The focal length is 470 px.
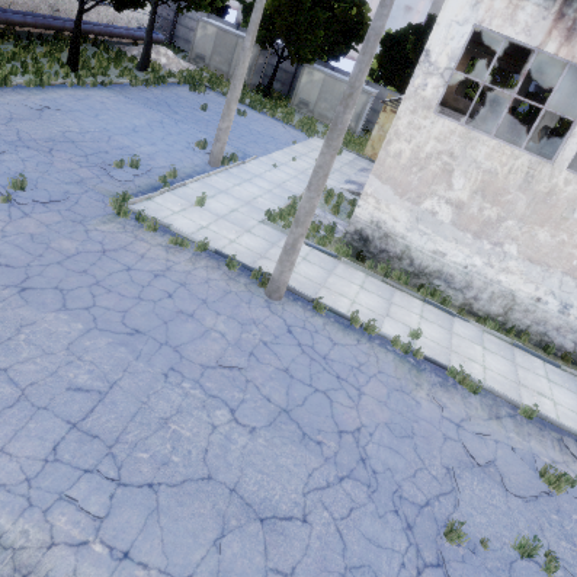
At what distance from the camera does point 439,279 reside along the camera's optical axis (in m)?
15.0

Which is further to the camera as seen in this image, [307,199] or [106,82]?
[106,82]

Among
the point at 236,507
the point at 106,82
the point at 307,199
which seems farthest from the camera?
the point at 106,82

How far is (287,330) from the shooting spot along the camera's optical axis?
446 inches

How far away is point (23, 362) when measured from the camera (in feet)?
27.5

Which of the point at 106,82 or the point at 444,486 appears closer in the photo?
the point at 444,486

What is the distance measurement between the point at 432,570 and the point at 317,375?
4.01 meters

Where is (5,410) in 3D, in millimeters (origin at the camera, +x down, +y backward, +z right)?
(1736, -7605, -4162)

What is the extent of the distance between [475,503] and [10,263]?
10299 millimetres

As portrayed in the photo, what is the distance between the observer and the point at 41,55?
22984 mm

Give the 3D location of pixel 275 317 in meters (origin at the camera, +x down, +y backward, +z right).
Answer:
(0.64, -11.61, -0.27)

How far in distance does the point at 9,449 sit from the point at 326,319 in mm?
7180

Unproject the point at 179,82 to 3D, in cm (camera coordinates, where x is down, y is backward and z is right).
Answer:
(-1282, -2790, -668)

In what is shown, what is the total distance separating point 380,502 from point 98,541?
433cm

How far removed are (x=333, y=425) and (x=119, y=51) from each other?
29.6m

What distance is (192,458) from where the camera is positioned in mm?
7908

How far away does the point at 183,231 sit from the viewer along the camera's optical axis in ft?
43.5

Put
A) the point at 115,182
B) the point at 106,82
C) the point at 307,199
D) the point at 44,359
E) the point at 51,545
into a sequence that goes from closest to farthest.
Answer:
the point at 51,545 < the point at 44,359 < the point at 307,199 < the point at 115,182 < the point at 106,82

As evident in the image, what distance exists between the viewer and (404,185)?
557 inches

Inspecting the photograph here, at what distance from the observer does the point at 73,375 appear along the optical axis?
27.8ft

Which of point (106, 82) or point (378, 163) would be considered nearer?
point (378, 163)

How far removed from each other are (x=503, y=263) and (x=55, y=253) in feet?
40.5

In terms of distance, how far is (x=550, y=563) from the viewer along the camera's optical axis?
815 cm
